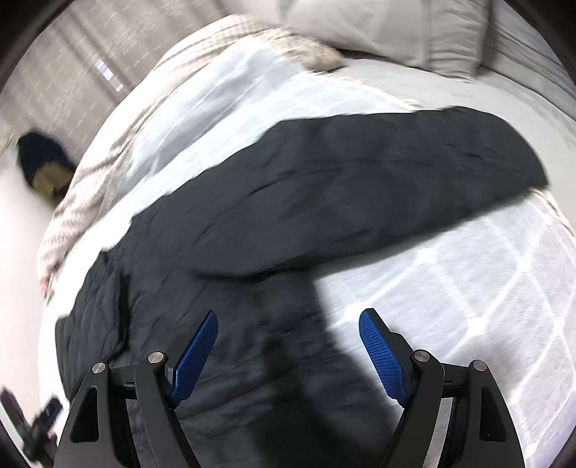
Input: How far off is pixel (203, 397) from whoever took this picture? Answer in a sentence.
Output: Its depth is about 5.3 in.
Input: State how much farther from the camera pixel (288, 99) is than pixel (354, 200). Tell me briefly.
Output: 8.4 in, approximately.
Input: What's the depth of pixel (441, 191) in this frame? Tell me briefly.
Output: Somewhere near 6.0 in.
